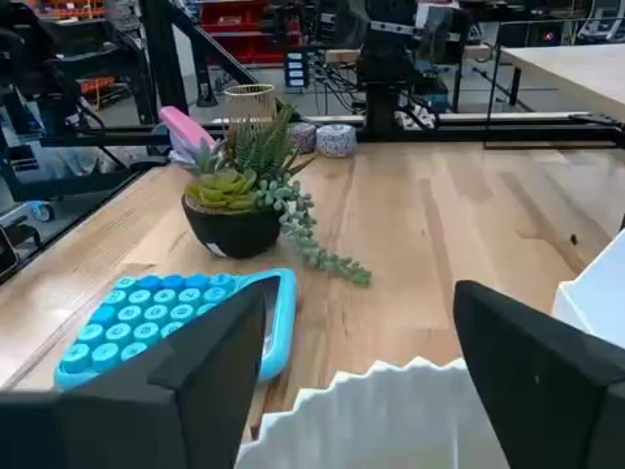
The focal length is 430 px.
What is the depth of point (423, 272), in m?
0.375
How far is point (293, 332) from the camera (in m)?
0.317
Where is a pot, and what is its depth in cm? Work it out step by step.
Position in the image: (236, 235)
Edge pixels: (190, 224), (276, 238)
Span in pixels = sqrt((276 - 190)^2 + (238 - 224)^2) = 87 px
Real span: about 8.1 cm
Distance = focal length * real span / span in pixels = 430 * 8.1 / 87 = 40.0 cm
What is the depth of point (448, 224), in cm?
45.1
